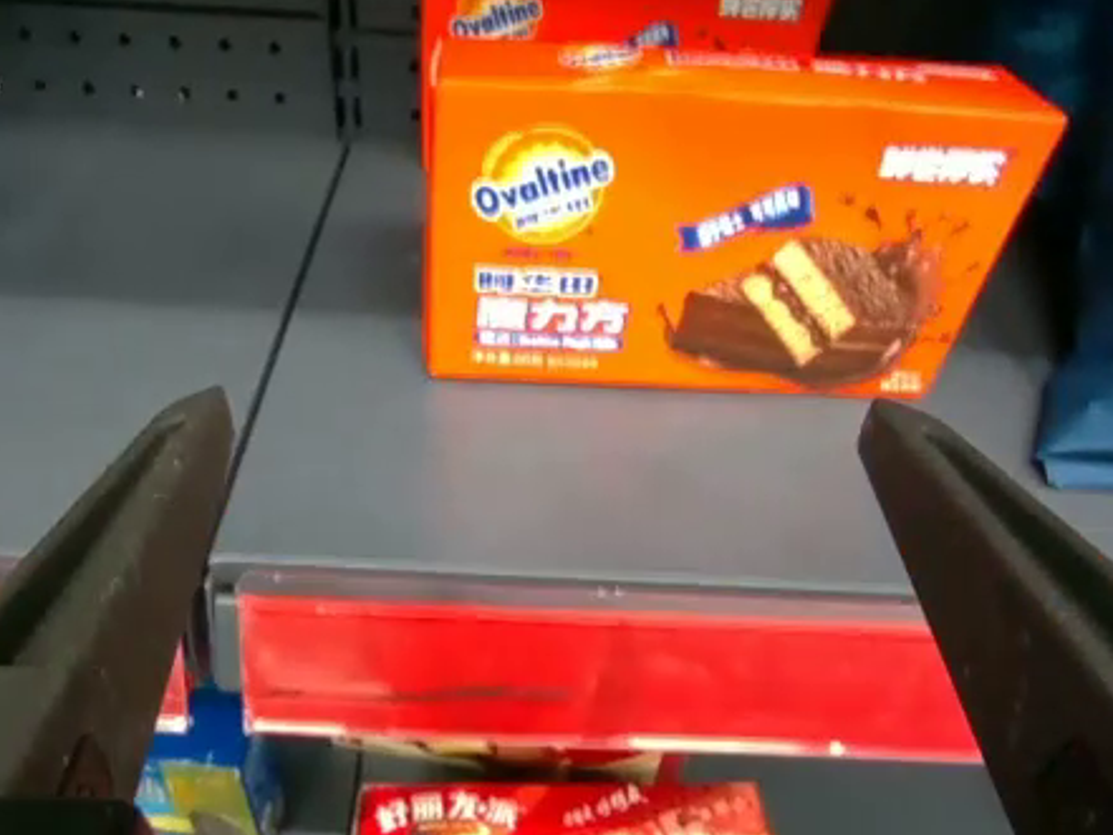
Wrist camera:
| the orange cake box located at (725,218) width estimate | 10.6 cm |
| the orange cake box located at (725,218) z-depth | 24.9 cm |
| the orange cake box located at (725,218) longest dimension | 17.5 cm |
